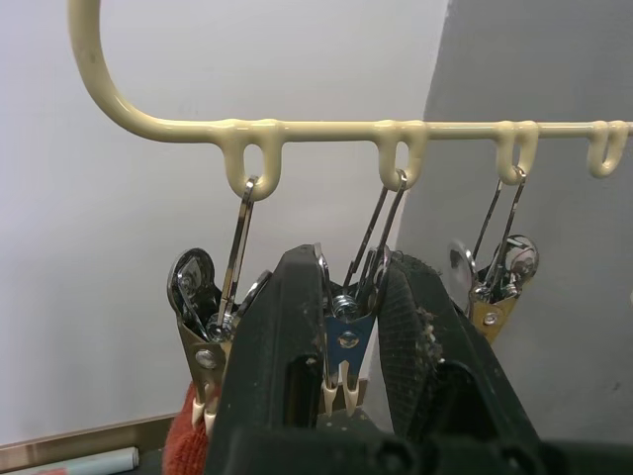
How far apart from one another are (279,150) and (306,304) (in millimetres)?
47

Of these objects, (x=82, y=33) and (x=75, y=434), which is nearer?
(x=82, y=33)

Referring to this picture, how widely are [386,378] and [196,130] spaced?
2.83 inches

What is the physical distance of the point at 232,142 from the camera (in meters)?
0.10

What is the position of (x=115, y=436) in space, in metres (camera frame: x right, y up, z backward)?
(-0.442, -0.443, -0.851)

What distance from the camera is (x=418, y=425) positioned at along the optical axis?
6.6 cm

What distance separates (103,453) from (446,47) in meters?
1.16

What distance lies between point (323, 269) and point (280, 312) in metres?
0.02

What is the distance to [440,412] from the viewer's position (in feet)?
0.21

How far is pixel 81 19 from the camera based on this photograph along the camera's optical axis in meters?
0.08

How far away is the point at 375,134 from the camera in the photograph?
0.357ft

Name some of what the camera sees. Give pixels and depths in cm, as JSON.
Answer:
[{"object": "clip", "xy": [346, 341], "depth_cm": 10.2}]

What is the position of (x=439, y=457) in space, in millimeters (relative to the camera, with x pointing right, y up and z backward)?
(15, -27, -47)

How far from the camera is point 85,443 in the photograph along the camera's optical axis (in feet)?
2.73

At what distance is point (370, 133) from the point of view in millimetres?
109

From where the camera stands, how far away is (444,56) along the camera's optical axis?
0.84 m

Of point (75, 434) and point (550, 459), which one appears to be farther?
point (75, 434)

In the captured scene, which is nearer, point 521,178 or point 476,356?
point 476,356
